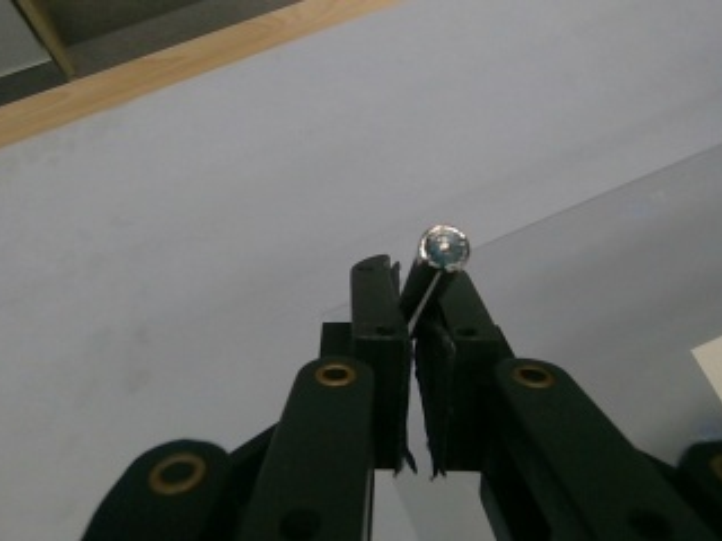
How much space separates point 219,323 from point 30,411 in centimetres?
8.9

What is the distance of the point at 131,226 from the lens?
26.1 cm

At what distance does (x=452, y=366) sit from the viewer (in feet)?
0.257

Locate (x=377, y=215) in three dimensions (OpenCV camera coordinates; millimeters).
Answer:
(9, -30, 263)

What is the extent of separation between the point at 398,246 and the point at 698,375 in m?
0.147

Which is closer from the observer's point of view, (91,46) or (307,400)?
(307,400)

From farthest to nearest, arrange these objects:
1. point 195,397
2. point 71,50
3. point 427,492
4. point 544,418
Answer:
point 71,50 > point 195,397 > point 427,492 > point 544,418

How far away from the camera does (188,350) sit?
22.5 cm

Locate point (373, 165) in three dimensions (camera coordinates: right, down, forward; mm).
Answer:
(7, -60, 281)

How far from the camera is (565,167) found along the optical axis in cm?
27.8

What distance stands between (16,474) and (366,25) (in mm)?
331

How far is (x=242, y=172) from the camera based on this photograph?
0.916 feet

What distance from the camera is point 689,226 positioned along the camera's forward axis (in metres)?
0.257

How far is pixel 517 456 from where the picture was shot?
0.064 metres

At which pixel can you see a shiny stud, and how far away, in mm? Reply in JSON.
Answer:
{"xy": [445, 246], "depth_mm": 80}

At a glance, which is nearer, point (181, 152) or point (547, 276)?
point (547, 276)

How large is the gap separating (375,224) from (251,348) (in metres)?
0.091

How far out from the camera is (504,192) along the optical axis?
0.269 metres
